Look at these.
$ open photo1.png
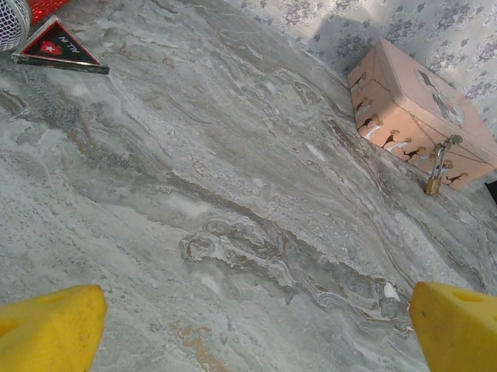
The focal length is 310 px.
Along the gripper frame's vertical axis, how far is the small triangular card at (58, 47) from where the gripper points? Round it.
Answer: up: 3 inches
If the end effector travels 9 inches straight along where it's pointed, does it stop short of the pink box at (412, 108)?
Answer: yes
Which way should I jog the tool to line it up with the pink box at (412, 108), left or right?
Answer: right
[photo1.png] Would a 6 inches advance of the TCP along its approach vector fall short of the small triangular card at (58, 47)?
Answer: yes
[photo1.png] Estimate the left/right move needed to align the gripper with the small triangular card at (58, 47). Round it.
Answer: left: 7 inches
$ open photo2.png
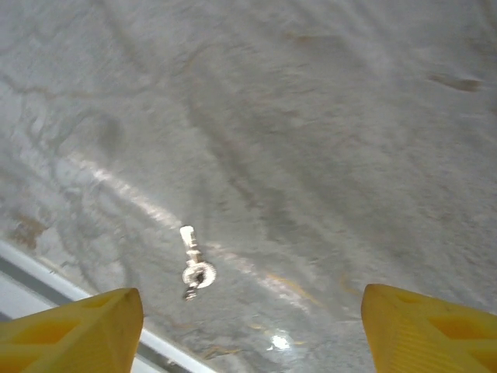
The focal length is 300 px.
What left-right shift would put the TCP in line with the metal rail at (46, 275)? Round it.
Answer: left: 4 inches
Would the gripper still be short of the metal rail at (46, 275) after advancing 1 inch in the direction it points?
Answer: yes
